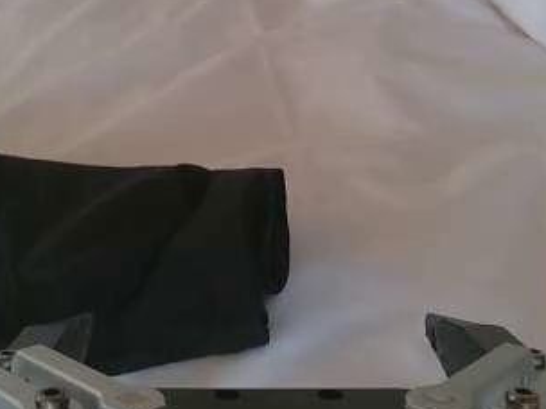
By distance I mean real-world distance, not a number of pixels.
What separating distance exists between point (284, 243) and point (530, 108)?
0.551 ft

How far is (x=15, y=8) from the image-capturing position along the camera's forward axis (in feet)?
1.897

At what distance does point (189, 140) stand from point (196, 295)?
146mm

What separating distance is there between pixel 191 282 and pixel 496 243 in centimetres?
12.1

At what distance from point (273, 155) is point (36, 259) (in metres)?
0.136

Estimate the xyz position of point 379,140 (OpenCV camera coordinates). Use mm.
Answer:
(53, -32, 355)

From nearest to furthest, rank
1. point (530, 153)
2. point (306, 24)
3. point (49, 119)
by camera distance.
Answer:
point (530, 153)
point (49, 119)
point (306, 24)

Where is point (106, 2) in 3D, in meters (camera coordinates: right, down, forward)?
(-0.137, -0.166, 0.563)

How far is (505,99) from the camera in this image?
0.378 metres

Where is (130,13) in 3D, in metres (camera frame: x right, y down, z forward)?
(-0.113, -0.151, 0.543)

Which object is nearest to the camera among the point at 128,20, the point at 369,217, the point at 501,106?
the point at 369,217

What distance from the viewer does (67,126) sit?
0.424m

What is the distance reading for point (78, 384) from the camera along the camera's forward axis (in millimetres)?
131

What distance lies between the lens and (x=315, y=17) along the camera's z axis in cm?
48.3

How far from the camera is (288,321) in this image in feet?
0.878

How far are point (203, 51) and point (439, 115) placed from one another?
7.12 inches

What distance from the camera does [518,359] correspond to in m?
0.146

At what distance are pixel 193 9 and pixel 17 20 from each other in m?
0.150

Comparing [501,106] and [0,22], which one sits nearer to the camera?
[501,106]

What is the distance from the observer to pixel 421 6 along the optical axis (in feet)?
1.543

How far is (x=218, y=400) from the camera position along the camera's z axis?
0.136 meters

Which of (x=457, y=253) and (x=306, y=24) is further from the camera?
(x=306, y=24)
